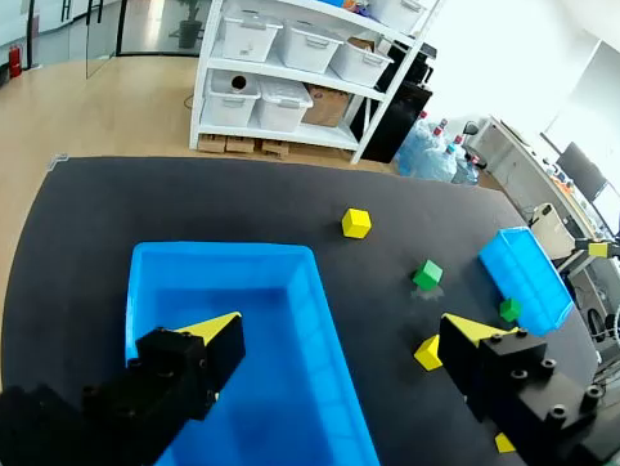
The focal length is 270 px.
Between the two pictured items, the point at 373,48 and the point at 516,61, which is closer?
the point at 373,48

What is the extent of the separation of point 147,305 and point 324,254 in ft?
0.744

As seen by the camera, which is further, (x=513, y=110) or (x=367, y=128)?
(x=513, y=110)

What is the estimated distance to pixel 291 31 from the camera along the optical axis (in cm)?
108.9

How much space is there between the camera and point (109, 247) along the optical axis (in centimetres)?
25.7

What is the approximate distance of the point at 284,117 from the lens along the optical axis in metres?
1.456

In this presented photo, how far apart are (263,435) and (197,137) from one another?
5.015 ft

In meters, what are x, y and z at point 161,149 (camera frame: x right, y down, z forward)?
(-0.880, -0.464, 1.359)

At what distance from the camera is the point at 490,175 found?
2775mm

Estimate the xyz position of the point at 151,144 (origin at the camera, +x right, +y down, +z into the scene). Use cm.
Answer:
(-96.2, -50.2, 135.4)

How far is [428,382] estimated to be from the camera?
27.4cm

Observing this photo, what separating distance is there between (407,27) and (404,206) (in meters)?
1.292

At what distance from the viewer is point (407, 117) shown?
1.669 meters

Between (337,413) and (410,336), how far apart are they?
0.161 meters

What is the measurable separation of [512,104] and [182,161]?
11.220ft

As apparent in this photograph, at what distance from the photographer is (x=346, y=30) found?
142.5 centimetres

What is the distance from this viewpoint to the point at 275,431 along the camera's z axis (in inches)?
7.99

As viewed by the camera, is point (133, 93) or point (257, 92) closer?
point (257, 92)

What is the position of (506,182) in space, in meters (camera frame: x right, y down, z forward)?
(2.353, -0.597, 2.606)

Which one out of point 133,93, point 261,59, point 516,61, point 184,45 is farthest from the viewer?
point 184,45

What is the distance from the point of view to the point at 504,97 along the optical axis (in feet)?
7.056

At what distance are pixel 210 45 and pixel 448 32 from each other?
1952mm

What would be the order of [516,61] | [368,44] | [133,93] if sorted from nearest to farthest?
1. [368,44]
2. [133,93]
3. [516,61]
